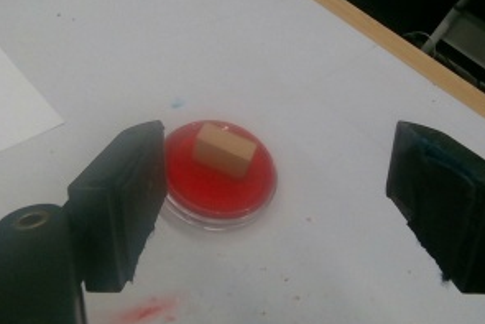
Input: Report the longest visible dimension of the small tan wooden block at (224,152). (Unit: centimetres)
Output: 3.5
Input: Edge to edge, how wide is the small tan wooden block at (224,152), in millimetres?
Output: 24
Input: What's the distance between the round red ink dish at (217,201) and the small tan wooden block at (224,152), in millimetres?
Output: 30
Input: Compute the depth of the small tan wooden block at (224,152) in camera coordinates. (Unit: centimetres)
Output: 21.3
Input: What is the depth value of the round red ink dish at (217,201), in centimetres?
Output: 21.4
